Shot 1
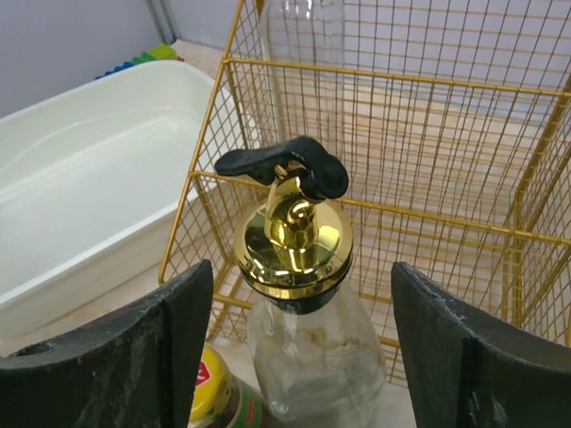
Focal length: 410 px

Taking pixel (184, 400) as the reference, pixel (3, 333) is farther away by 26.3 cm.
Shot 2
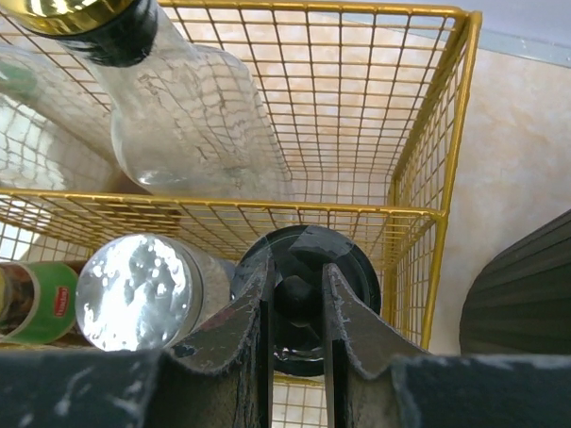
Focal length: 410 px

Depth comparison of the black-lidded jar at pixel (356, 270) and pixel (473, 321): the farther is pixel (473, 321).
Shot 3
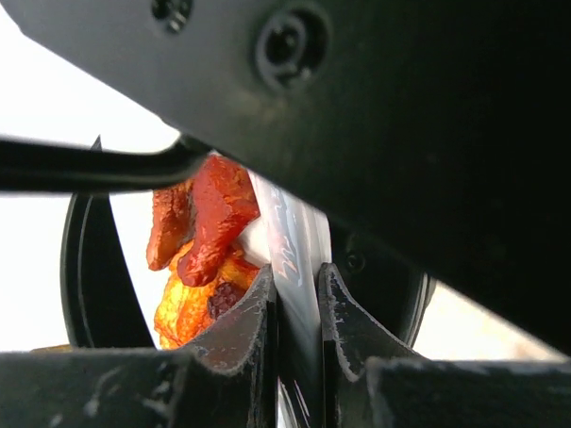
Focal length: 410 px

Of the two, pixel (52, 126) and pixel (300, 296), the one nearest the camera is pixel (300, 296).
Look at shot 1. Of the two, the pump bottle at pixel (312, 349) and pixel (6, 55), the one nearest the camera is the pump bottle at pixel (312, 349).
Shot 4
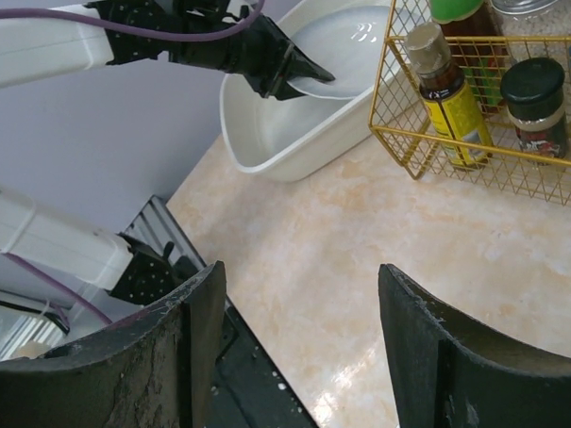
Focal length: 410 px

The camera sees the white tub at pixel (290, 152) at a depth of 51.6 cm.
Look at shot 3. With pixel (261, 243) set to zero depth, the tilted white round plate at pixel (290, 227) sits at -5.7 cm.
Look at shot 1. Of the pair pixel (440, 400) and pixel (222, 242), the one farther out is pixel (222, 242).
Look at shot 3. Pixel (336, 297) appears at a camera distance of 10.6 cm.
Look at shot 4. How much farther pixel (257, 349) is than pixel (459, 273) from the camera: 11.5 cm.
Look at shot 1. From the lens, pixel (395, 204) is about 45.6 cm away.
